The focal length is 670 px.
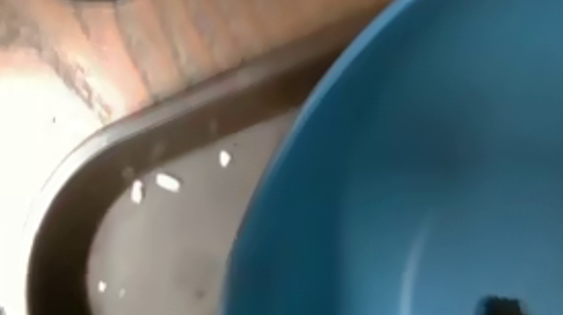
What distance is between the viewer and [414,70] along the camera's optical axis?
0.144m

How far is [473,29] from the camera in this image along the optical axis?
142mm

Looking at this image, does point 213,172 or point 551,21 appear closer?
point 551,21

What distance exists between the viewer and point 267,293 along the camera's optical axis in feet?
0.475

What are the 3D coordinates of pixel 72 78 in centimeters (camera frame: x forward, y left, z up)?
(17.0, 5.5, 2.1)

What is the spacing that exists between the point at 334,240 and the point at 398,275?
24 millimetres

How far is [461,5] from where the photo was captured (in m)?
0.135

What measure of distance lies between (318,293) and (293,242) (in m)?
0.018

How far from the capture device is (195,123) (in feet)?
0.543

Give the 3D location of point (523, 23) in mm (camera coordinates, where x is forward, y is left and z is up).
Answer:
(143, -51, 29)

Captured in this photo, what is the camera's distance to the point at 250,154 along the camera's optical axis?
17.1 cm

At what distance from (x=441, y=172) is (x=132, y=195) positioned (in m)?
0.078

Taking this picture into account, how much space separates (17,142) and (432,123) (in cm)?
10.7

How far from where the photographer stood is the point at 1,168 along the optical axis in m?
0.175

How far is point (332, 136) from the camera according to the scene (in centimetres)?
14.1

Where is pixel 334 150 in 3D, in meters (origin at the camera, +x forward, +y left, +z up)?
(0.143, -0.011, 0.002)

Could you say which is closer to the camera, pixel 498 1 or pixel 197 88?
pixel 498 1

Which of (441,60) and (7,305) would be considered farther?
(7,305)

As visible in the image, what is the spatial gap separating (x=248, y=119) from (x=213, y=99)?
0.011m

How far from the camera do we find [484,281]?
174mm

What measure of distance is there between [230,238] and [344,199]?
37 mm
